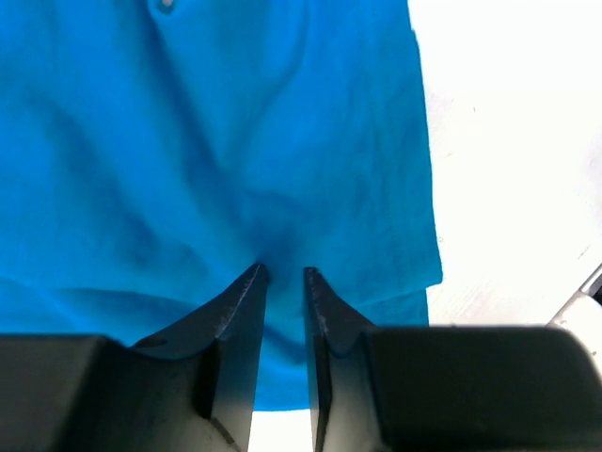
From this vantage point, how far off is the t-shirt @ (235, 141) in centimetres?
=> around 14.4 centimetres
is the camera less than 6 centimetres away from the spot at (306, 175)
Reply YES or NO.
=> NO
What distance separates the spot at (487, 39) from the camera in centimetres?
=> around 15.9 centimetres
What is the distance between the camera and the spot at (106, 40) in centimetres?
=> around 12.3 centimetres
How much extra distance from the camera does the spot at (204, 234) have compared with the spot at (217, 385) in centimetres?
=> around 7.7 centimetres
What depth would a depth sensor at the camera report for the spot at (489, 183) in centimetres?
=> around 17.9 centimetres
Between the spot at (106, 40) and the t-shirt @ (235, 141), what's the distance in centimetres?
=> around 5.4 centimetres
